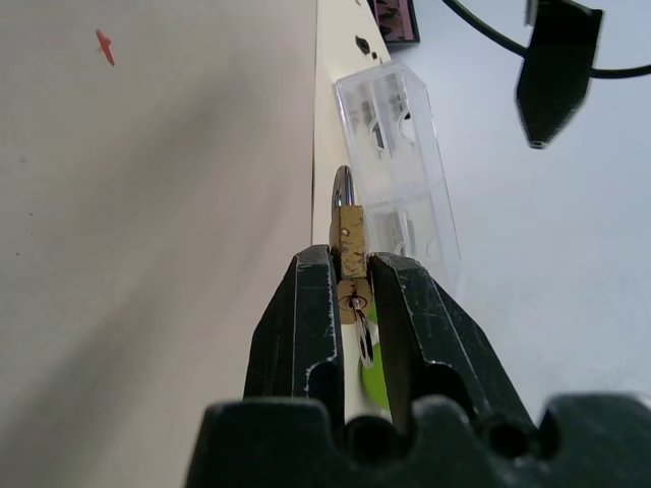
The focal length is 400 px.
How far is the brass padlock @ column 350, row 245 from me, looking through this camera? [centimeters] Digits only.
10.3
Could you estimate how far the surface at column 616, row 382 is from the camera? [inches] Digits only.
20.7
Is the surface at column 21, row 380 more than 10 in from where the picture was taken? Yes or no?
no
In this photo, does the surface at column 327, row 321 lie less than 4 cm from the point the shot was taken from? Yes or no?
no
